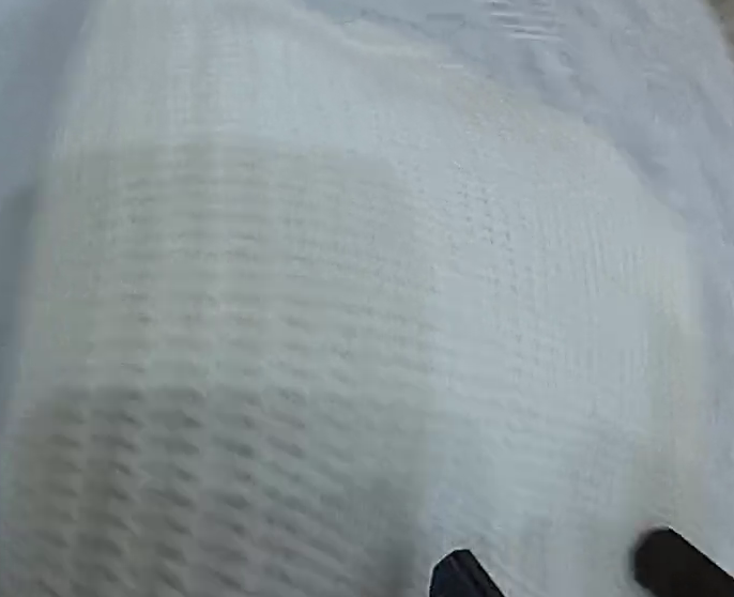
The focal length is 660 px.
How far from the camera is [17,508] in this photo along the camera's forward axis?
0.098 m

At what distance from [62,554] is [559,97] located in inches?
13.80

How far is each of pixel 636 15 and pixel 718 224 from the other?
0.223 meters

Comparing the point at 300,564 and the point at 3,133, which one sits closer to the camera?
the point at 300,564

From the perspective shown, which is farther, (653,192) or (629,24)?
(629,24)

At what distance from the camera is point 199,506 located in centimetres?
10.2

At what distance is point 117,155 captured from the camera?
0.396 ft

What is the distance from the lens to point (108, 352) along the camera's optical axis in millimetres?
106

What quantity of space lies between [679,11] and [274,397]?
0.962 m

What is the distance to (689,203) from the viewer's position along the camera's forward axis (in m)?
0.485

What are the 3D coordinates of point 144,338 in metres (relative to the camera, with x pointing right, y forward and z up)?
(-0.038, 0.108, -0.007)

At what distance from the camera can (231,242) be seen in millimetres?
119

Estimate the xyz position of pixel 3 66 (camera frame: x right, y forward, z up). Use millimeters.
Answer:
(-92, 149, 65)

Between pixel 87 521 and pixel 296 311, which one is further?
pixel 296 311

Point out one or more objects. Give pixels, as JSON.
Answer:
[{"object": "cream-white knitted garment", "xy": [296, 279]}]

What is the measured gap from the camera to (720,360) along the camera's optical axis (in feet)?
1.454

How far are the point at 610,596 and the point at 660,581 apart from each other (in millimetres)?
19

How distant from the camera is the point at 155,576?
0.096 meters
